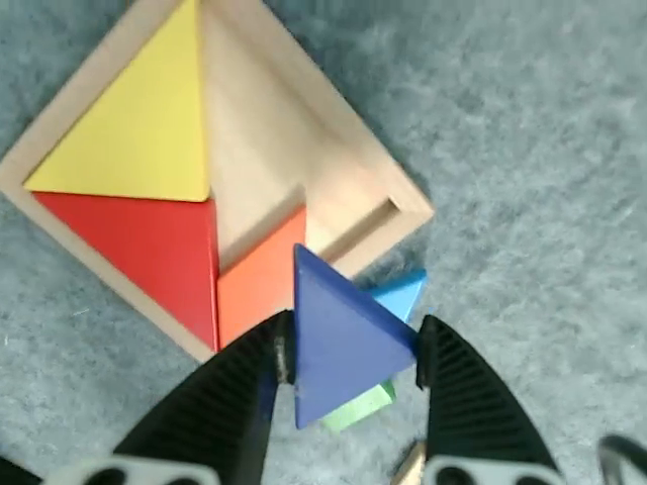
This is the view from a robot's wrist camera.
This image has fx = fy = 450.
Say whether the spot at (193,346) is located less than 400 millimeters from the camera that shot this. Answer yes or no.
yes

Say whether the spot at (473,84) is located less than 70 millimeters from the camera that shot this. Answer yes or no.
no

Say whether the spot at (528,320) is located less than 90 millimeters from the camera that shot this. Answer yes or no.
no

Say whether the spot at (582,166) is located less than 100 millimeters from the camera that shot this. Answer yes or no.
no

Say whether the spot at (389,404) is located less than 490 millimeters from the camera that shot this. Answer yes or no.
yes

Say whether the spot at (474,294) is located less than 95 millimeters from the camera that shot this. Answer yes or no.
no

